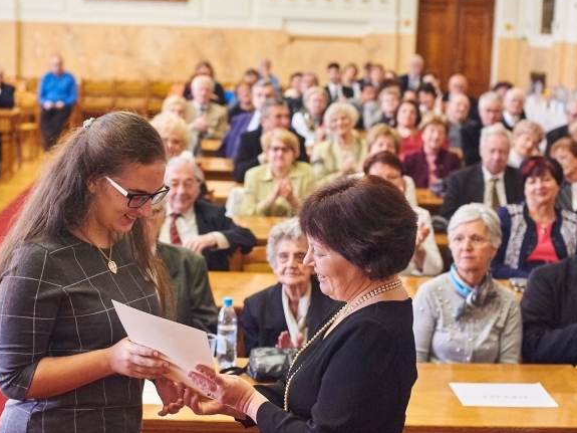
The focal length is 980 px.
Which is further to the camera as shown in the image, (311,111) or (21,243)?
(311,111)

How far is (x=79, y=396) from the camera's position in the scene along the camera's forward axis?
235cm

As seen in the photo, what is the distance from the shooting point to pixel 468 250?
4.32m

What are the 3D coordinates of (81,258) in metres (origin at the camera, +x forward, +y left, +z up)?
(2.36, 0.50, -0.10)

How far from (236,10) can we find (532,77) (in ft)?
17.9

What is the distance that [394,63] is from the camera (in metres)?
18.3

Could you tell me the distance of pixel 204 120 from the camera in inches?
402

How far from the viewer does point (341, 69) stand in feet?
59.4

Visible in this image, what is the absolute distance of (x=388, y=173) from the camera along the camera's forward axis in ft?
19.8

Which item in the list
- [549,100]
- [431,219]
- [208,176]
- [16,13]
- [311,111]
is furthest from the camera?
[16,13]

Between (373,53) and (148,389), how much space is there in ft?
50.2

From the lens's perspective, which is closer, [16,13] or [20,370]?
[20,370]

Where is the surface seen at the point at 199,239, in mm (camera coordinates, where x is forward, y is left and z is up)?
(5445, 497, -128)

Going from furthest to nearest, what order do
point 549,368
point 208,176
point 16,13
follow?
point 16,13, point 208,176, point 549,368

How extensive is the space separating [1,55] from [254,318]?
581 inches

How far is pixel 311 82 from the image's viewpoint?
13813mm

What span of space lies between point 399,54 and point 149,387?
605 inches

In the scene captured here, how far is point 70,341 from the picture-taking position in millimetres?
2328

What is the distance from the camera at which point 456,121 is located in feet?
37.0

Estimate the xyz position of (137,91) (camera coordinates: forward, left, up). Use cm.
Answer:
(1785, 275, 227)

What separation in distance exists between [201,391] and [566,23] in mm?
14878

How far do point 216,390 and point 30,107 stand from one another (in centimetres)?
1427

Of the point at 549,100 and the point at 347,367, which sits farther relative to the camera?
the point at 549,100
